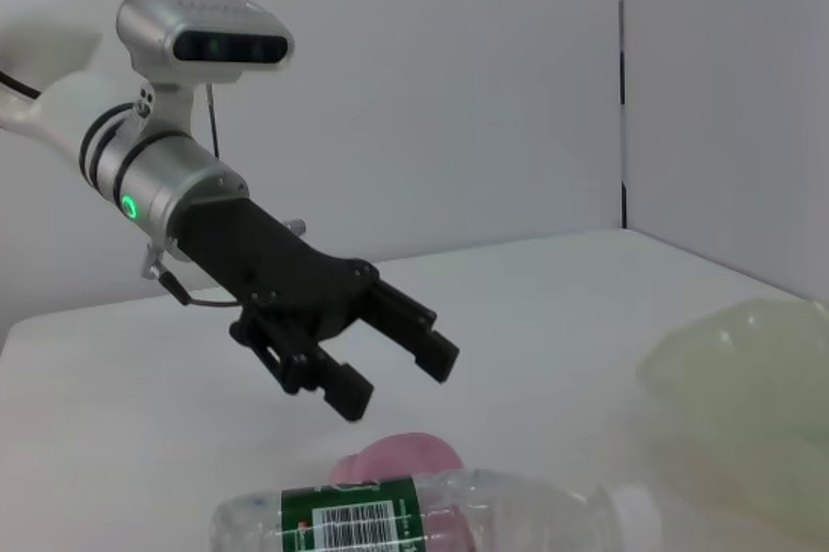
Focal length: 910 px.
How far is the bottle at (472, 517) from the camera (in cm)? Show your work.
Real span: about 17.7 cm
Edge pixels: (214, 517), (658, 517)
Span in pixels = 658 - 214 = 444 px
Depth = focal length * real span / span in pixels = 910 * 17.7 / 444 = 36.3 cm
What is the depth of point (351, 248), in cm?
88.6
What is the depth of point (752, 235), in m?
0.754
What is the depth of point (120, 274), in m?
0.841
